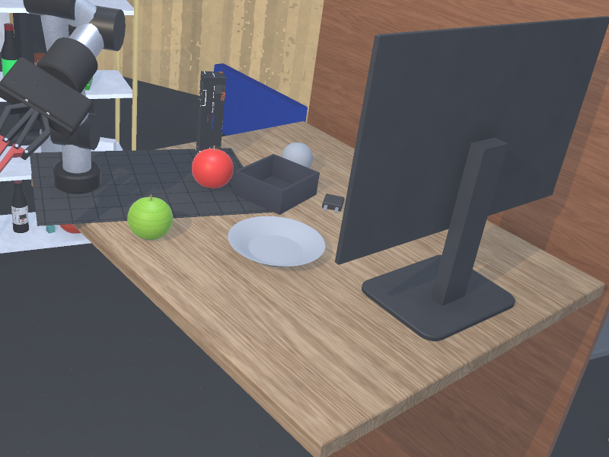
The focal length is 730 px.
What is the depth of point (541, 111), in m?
1.129
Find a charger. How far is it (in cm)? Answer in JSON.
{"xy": [333, 202], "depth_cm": 141.7}
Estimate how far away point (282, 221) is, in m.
1.314
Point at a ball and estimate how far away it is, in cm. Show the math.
Pixel: (298, 154)
Edges: (285, 147), (312, 158)
Span in pixels = sqrt((312 - 285)^2 + (158 - 147)^2) = 29 px
Physical span: about 6.0 cm
Depth = focal length * physical span / span in pixels = 730 * 6.0 / 29 = 151.0 cm
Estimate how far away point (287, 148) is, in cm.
151.4
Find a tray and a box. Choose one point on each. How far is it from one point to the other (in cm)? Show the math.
Tray: at (278, 177), depth: about 150.1 cm
Box: at (211, 110), depth: about 146.3 cm
Gap in the image plane: about 18.8 cm
Depth gap = 150.1 - 146.3 = 3.8 cm
Distance = sqrt(gap in the image plane^2 + depth gap^2) = sqrt(18.8^2 + 3.8^2) = 19.2 cm
